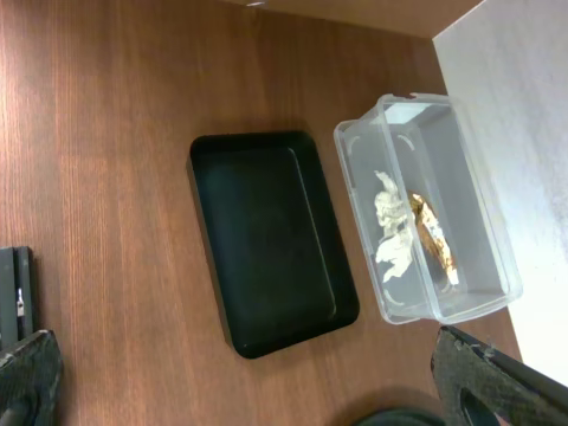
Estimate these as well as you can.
1. Report the distance the black tray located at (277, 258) lies ahead of the fingertips along the gripper's heading. Measure in m. Round it. Tell me briefly.
About 0.36 meters.
2. Which way is the black tray from the gripper, left or right? Tell me briefly.
Looks like right.
